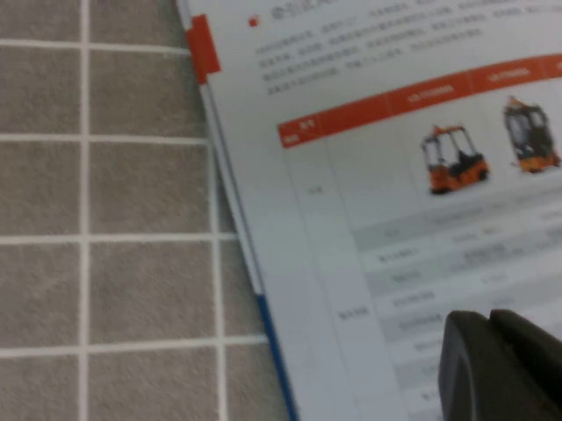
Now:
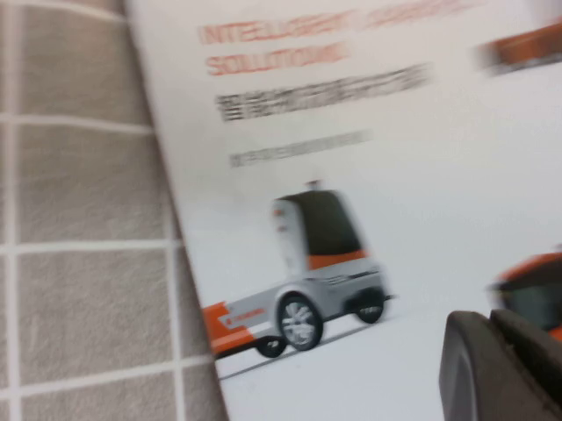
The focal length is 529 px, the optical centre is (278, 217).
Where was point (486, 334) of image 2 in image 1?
on the gripper
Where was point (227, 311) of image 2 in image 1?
out of view
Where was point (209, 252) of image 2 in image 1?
out of view
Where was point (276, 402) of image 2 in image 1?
out of view
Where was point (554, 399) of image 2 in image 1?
on the gripper
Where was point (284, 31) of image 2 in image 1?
out of view
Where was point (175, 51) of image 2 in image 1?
out of view
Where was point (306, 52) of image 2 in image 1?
out of view
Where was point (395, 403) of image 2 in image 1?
out of view
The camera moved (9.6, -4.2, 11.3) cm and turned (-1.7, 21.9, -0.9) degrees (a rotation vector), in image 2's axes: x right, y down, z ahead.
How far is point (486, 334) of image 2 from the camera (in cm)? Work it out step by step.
Match in image 1: it moves with the camera, so can't triangulate
Depth by eye ≈ 9.8 cm
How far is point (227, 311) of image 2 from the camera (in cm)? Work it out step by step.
Match in image 1: out of view, so can't triangulate
Depth by eye ≈ 19.1 cm
